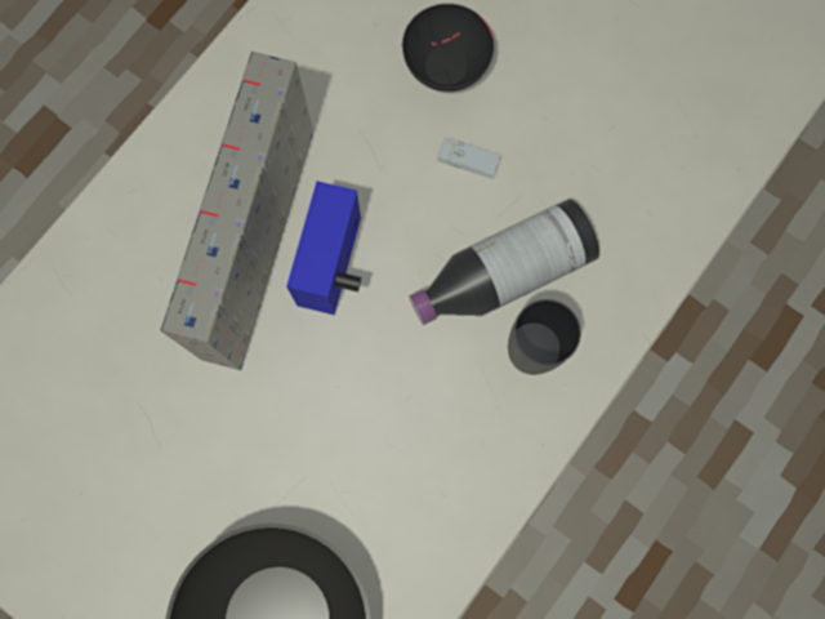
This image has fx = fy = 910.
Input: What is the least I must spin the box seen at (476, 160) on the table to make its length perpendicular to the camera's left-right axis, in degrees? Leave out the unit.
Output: 73
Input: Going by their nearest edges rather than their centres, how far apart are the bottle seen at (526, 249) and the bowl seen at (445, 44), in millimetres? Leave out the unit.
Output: 137
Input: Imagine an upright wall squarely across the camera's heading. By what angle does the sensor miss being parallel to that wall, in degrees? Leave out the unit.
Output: 78
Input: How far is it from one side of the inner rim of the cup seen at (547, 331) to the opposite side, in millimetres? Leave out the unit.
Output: 53
